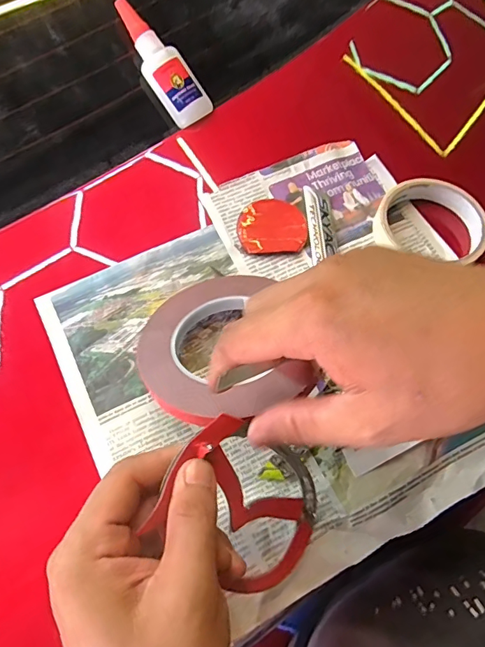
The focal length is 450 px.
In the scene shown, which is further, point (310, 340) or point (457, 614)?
point (457, 614)

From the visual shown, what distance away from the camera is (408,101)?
6.528 ft

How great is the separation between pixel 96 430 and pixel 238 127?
228.3 centimetres

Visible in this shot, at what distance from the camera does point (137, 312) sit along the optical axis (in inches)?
13.85

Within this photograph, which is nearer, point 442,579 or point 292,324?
point 292,324

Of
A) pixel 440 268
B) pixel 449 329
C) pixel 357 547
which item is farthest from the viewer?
pixel 357 547

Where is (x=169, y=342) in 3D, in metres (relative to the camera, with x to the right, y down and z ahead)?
(-0.050, 0.013, 0.309)

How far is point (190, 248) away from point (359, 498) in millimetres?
227

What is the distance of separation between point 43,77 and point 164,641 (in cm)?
43.7

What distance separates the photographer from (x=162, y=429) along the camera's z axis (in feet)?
1.025

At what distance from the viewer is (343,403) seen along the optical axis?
20.0 centimetres

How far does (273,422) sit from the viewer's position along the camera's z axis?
220mm

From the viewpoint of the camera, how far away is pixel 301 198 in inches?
15.55

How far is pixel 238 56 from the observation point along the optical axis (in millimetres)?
452

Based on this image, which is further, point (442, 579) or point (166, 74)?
point (166, 74)

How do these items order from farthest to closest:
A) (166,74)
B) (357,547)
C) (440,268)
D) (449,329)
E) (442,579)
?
(166,74), (442,579), (357,547), (440,268), (449,329)

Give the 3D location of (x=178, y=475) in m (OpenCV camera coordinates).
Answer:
(-0.032, 0.075, 0.223)

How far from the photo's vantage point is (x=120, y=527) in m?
0.205

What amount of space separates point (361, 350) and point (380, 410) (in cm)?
2.8

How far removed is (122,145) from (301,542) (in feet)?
1.182

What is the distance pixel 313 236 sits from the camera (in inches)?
14.81

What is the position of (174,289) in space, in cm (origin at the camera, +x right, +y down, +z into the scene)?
(-5.4, -2.6, 36.0)

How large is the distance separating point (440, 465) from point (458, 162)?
145.0 cm
